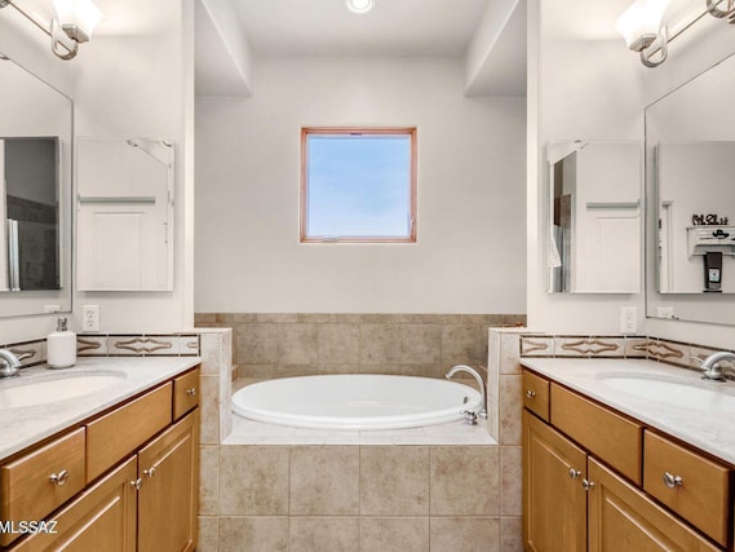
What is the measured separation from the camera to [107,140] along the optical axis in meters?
1.92

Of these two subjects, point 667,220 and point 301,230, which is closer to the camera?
point 667,220

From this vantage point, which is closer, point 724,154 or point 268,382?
point 724,154

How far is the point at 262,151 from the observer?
320cm

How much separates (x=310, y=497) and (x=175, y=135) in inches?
66.9

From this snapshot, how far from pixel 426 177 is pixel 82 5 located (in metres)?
2.19

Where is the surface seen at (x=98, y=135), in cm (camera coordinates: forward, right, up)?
(193, -120, 63)

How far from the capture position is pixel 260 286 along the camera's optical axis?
10.4 ft

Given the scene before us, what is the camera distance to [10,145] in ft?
5.31

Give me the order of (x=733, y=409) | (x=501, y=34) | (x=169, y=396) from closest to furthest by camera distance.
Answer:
(x=733, y=409) → (x=169, y=396) → (x=501, y=34)

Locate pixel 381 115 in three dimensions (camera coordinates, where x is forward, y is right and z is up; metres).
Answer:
(3.21, 0.10, 1.18)

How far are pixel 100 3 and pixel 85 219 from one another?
0.97m

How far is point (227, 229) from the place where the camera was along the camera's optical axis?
10.5ft

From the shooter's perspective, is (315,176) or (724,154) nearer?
(724,154)

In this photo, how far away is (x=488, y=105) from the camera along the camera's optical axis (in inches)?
127

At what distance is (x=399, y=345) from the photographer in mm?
3159

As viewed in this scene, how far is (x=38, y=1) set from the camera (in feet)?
5.72

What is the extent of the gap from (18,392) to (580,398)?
5.99ft

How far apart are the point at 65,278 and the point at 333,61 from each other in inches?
91.3

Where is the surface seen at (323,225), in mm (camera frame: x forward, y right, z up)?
(3295, -334, 381)

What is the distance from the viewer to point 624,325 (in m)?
1.96

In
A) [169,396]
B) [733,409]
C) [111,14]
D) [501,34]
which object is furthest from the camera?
[501,34]

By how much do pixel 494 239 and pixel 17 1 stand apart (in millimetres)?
2879
